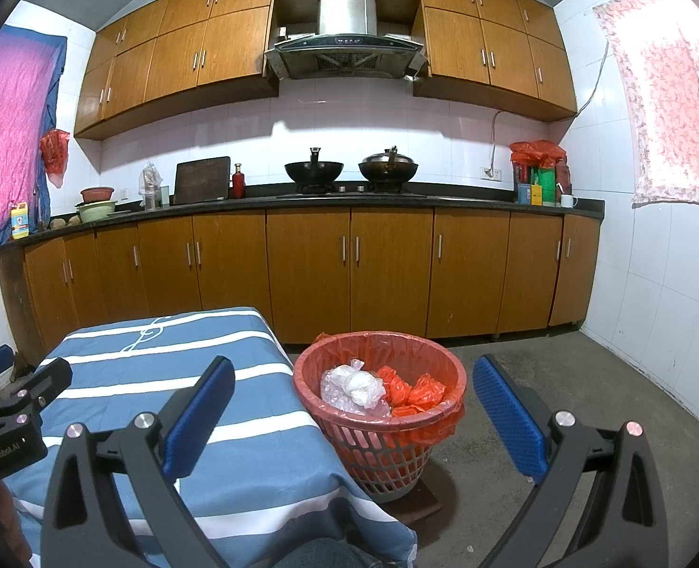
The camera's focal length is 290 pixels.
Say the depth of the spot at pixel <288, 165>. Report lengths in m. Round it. Approx. 1.4 metres
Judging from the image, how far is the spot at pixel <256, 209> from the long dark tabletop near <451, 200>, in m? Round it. Approx. 0.9 metres
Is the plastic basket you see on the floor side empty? No, it has white and red plastic bags in it.
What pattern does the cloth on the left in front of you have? White stripes on blue
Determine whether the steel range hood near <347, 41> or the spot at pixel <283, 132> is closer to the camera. The steel range hood near <347, 41>
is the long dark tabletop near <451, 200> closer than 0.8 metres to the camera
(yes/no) No
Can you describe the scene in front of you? I'm in a kitchen with brown wooden cabinets above and below a dark countertop, and two dark pans sit on the stove under a range hood. In front of me are a surface covered with a blue and white cloth and a red basket holding plastic bags. My gripper's jaws with blue pads are visible at the bottom of the view.
